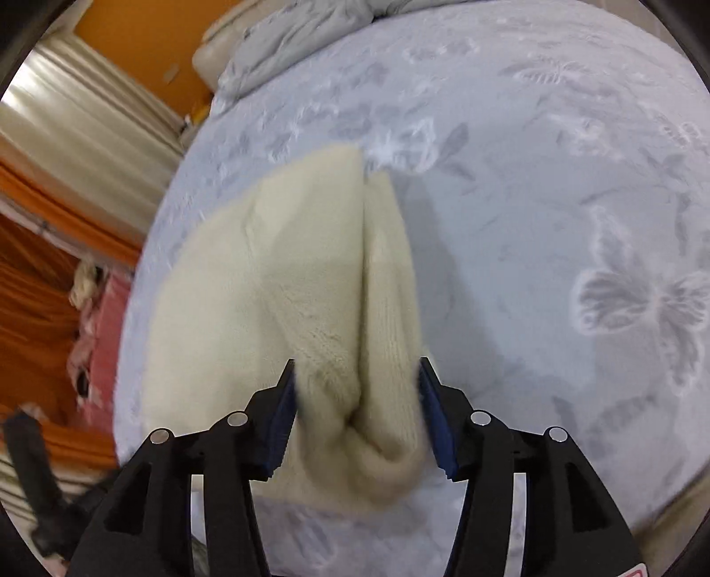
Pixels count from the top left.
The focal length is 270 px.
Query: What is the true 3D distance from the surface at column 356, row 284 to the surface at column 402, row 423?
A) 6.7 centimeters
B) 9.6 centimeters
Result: A
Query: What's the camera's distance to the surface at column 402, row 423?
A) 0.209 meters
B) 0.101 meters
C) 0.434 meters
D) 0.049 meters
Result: B
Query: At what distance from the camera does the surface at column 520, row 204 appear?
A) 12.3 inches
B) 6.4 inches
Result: B
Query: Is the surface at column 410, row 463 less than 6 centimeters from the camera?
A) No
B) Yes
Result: A
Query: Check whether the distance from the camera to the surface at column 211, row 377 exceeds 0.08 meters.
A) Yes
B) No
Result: A
